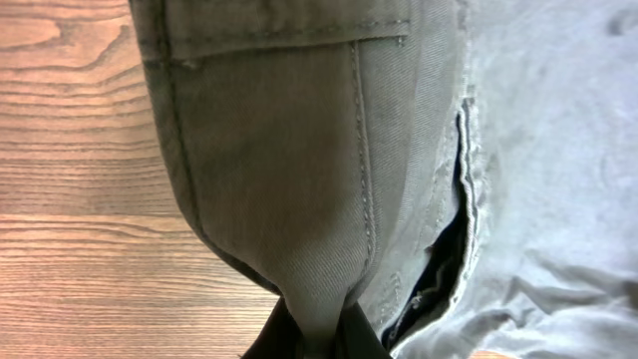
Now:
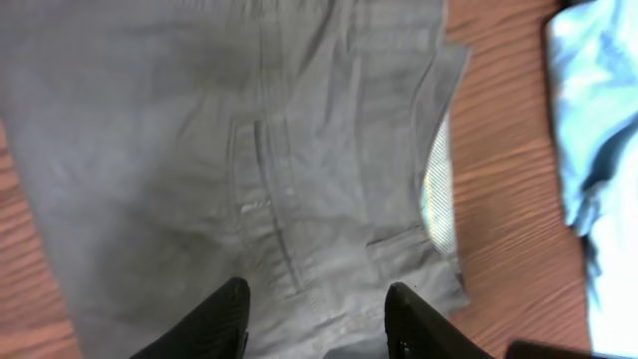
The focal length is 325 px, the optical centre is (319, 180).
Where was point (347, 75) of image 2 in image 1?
out of view
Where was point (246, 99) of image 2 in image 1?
out of view
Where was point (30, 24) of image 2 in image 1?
out of view
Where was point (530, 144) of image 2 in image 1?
out of view
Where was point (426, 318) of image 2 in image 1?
on the gripper
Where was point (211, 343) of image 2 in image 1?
on the gripper
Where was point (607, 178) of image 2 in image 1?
out of view
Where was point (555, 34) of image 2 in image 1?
out of view
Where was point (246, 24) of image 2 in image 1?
out of view
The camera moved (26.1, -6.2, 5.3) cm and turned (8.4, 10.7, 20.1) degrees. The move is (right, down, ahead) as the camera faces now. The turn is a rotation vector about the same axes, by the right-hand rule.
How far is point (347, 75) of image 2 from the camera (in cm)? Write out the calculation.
Same point in image 1: out of view, so can't triangulate
Depth by eye ≈ 23.6 cm
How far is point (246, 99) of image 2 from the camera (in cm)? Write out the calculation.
Same point in image 1: out of view, so can't triangulate
Depth by eye ≈ 21.7 cm
